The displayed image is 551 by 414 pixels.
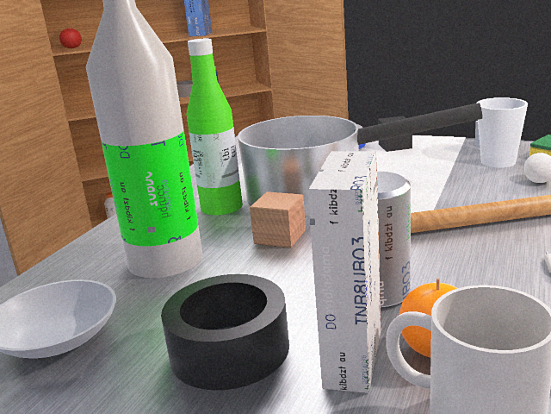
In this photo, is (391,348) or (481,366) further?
(391,348)

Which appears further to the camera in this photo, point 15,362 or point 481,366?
point 15,362

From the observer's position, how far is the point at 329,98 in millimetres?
2251

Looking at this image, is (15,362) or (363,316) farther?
(15,362)

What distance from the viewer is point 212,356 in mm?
481

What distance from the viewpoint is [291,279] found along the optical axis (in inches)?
25.56

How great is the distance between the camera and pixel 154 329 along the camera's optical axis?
58.6cm

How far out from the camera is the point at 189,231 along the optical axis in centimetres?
68.4

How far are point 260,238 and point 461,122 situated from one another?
314 millimetres

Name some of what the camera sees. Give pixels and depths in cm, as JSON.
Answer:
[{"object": "bottle", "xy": [212, 135], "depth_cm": 78.9}, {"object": "ball", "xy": [540, 167], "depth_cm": 81.2}, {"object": "pot", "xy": [319, 131], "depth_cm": 91.8}, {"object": "hammer", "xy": [508, 210], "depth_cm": 71.8}]

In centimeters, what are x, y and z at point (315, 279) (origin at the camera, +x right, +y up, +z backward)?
(3.0, -5.3, -44.2)

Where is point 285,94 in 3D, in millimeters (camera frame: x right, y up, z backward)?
(41, 456, -2427)

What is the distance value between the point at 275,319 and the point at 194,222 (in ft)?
0.750

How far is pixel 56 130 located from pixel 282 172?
1641 mm

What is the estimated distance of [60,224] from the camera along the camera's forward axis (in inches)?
88.34

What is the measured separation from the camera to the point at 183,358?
1.621ft

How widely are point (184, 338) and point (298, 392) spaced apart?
0.332 ft

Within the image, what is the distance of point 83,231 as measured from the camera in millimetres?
2373
